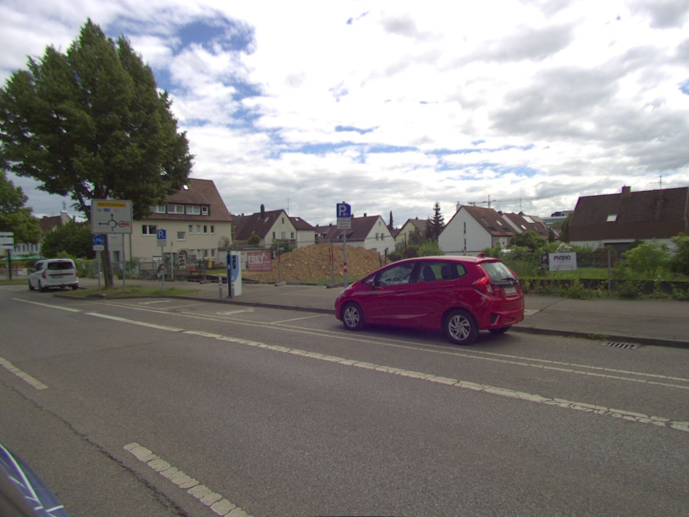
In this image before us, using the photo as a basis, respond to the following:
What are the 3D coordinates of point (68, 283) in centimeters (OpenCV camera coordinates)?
(-1579, 140, 2522)

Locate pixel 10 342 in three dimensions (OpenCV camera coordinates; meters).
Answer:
(-6.47, 1.58, 8.61)

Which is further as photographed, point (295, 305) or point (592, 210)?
point (592, 210)

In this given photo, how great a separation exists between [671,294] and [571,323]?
14.9 ft

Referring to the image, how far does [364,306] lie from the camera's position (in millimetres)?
8725

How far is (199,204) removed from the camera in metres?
58.0

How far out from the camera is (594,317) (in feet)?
28.2

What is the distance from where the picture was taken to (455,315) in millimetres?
7304

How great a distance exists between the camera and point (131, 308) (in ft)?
48.0

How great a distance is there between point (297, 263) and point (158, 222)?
87.4 ft

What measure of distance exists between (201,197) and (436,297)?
57700 millimetres

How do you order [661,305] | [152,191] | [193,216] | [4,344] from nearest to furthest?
[4,344] < [661,305] < [152,191] < [193,216]

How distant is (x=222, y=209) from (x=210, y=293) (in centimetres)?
4533

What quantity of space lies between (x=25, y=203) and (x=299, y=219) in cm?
4094

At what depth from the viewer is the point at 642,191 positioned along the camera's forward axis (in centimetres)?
4817

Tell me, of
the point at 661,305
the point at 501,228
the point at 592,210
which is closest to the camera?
the point at 661,305

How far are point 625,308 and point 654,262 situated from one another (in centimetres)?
1155

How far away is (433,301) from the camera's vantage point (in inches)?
299

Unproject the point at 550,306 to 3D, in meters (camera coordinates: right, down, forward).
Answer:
(4.89, 1.12, 10.02)

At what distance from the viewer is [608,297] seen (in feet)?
36.2

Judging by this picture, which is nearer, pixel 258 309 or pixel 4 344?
pixel 4 344

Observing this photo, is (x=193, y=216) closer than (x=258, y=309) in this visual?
No

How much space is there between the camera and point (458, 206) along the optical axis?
72.5 m
